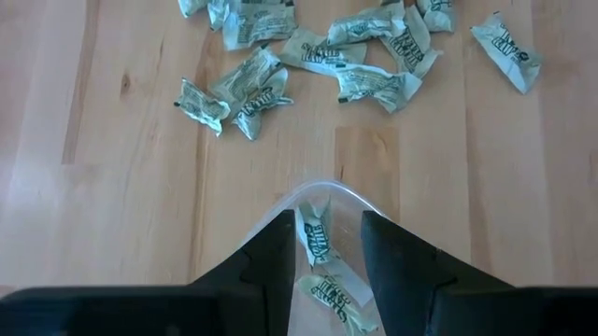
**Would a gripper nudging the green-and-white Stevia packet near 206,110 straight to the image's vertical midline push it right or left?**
Right

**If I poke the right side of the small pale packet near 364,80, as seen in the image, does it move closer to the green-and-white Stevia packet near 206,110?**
Yes

